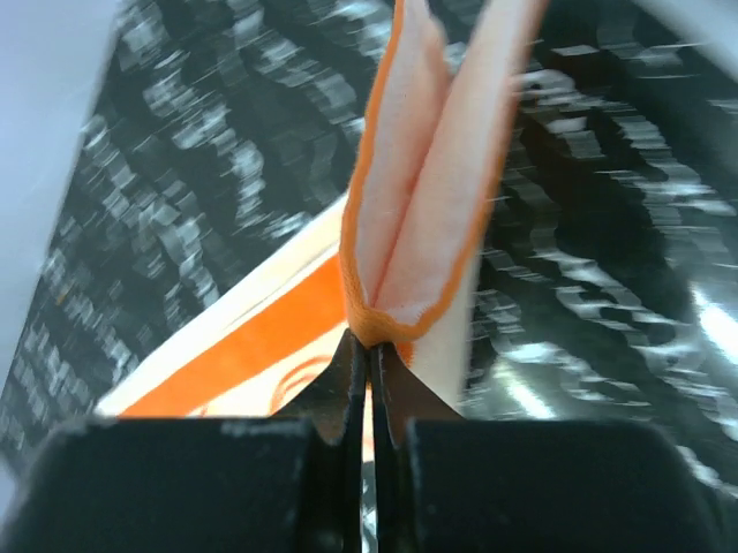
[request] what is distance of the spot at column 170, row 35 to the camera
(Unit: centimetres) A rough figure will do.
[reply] 39 cm
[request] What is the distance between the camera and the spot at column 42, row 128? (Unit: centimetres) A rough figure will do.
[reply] 46 cm
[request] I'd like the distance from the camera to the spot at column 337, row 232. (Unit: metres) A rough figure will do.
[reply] 0.35 m
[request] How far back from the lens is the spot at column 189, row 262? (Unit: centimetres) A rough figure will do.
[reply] 44 cm
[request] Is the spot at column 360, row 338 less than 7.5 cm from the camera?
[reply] No
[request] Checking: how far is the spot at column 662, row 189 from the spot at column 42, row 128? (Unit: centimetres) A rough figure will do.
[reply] 56 cm
